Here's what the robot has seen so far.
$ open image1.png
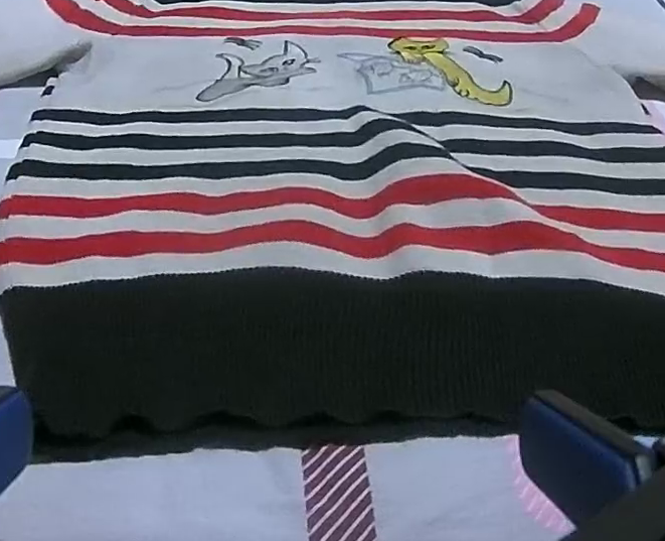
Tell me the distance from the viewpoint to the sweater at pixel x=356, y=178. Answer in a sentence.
The z-distance from the camera to the sweater at pixel x=356, y=178 is 442 millimeters.
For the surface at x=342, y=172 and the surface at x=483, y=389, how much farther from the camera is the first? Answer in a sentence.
In this image, the surface at x=342, y=172 is behind the surface at x=483, y=389 by roughly 118 millimeters.
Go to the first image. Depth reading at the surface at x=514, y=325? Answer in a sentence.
The depth at the surface at x=514, y=325 is 357 millimeters.
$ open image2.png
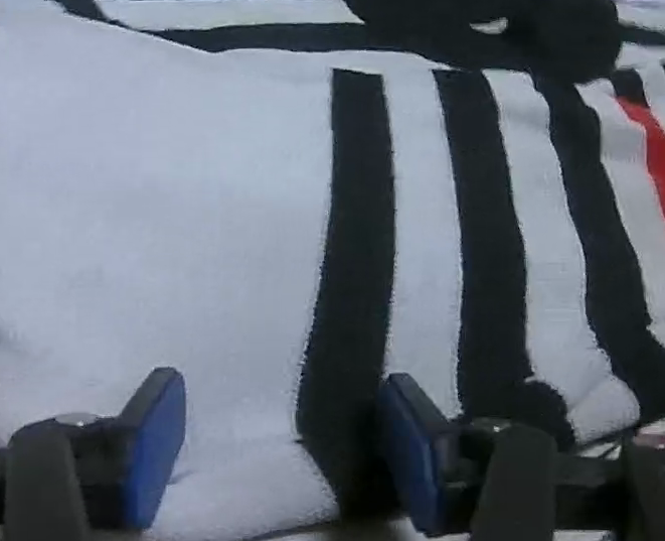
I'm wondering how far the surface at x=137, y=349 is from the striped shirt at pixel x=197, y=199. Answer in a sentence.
The vector from the striped shirt at pixel x=197, y=199 to the surface at x=137, y=349 has a length of 51 millimeters.
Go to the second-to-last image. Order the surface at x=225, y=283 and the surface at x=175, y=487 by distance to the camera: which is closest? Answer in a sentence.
Of the surface at x=225, y=283 and the surface at x=175, y=487, nearest the camera position is the surface at x=175, y=487.
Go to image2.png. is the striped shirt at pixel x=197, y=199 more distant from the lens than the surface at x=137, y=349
Yes
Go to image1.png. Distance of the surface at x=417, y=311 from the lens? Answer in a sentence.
The picture puts the surface at x=417, y=311 at a depth of 360 millimeters.
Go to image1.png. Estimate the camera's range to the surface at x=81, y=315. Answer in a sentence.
The surface at x=81, y=315 has a depth from the camera of 340 millimeters.
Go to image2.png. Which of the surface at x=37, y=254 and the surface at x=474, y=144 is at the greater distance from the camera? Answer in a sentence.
Comparing the surface at x=474, y=144 and the surface at x=37, y=254, the more distant object is the surface at x=474, y=144.
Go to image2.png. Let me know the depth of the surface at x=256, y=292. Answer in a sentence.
In camera coordinates, the surface at x=256, y=292 has a depth of 182 millimeters.
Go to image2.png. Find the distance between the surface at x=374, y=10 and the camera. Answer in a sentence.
The z-distance from the camera to the surface at x=374, y=10 is 325 millimeters.
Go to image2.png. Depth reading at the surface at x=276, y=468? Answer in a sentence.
The distance from the camera to the surface at x=276, y=468 comes out to 150 millimeters.
